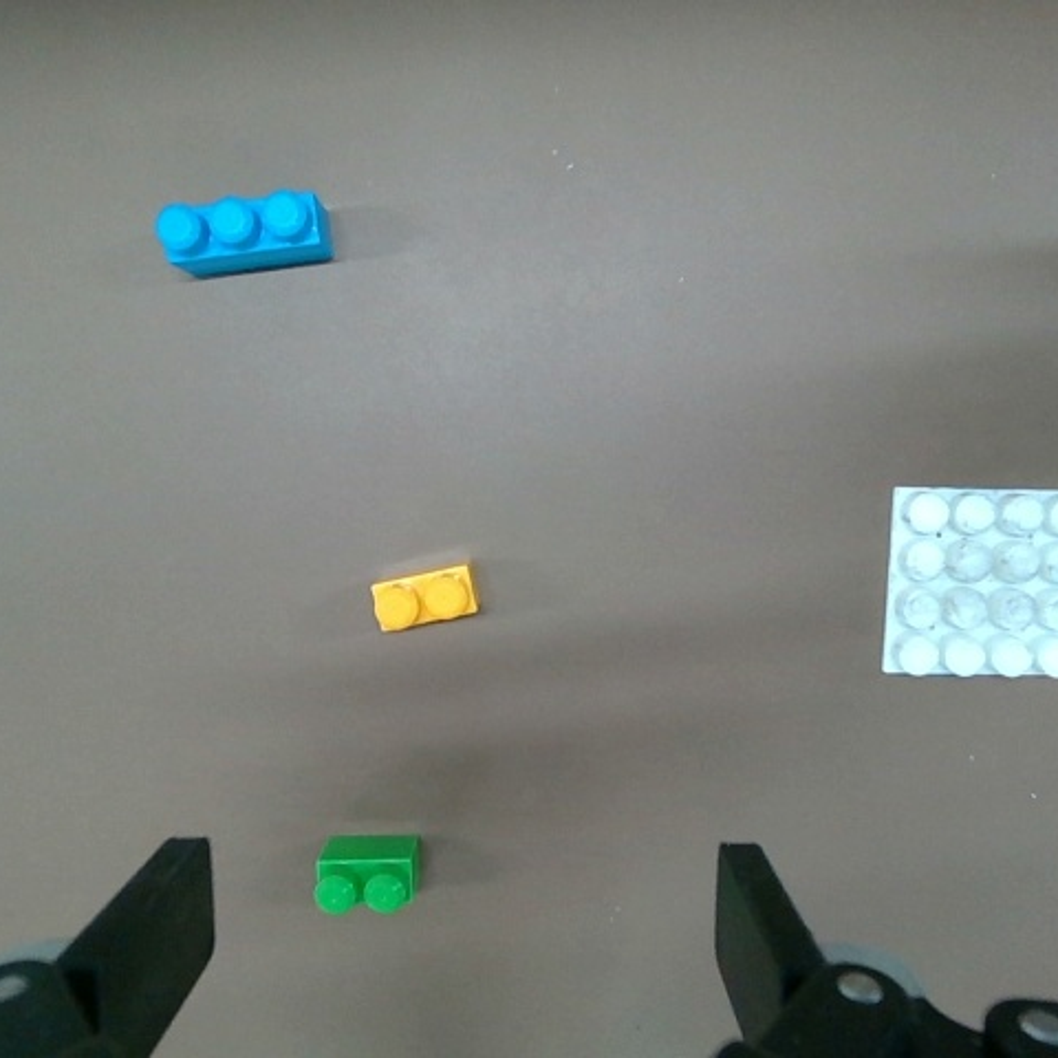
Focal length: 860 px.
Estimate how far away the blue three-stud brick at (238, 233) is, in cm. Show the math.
Actual span ≈ 9.8 cm
Edge pixels: (162, 243), (329, 222)
Span in pixels = √((329 − 162)² + (243 − 222)²) = 168 px
Depth = focal length × actual span ÷ span in pixels = 860 × 9.8 ÷ 168 = 50.2 cm
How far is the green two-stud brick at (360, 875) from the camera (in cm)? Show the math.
Actual span ≈ 6.7 cm
Edge pixels: (316, 875), (417, 875)
Span in pixels = 417 − 316 = 101 px
Depth = focal length × actual span ÷ span in pixels = 860 × 6.7 ÷ 101 = 57.0 cm
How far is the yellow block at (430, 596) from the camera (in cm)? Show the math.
Actual span ≈ 6.3 cm
Edge pixels: (376, 608), (475, 587)
Span in pixels = √((475 − 376)² + (608 − 587)²) = 101 px
Depth = focal length × actual span ÷ span in pixels = 860 × 6.3 ÷ 101 = 53.6 cm
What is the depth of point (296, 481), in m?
0.570
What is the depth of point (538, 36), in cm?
53.8
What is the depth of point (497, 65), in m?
0.540
